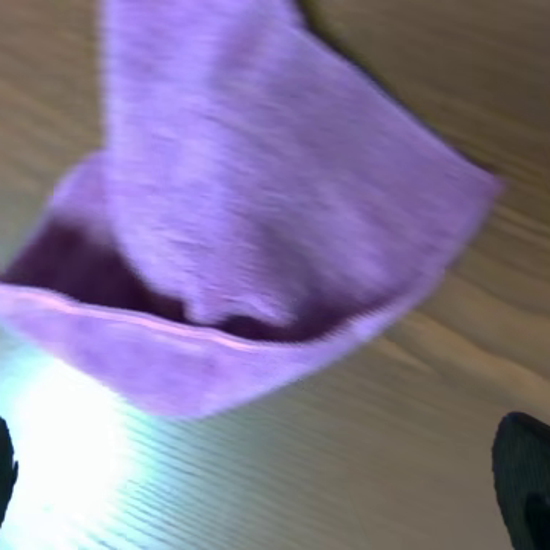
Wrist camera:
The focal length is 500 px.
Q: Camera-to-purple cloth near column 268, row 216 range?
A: I'd estimate 0.248 m.
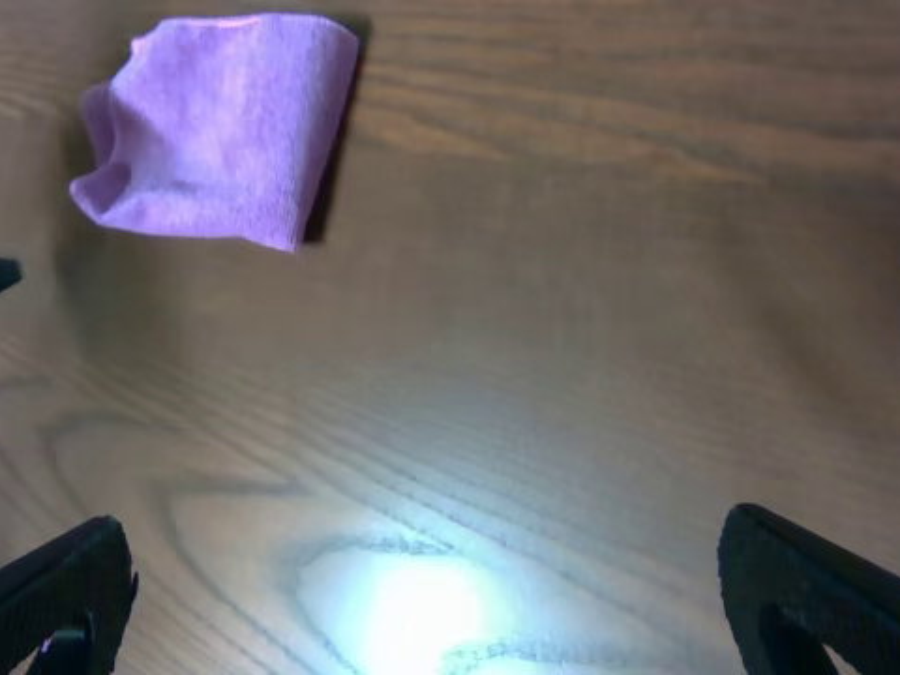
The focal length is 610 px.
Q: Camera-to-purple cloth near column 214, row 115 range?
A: I'd estimate 0.339 m.
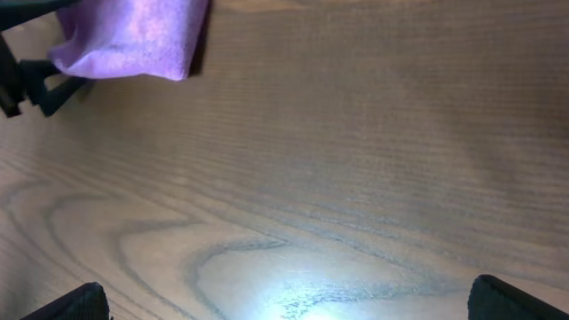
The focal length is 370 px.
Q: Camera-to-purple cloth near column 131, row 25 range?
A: I'd estimate 0.342 m.
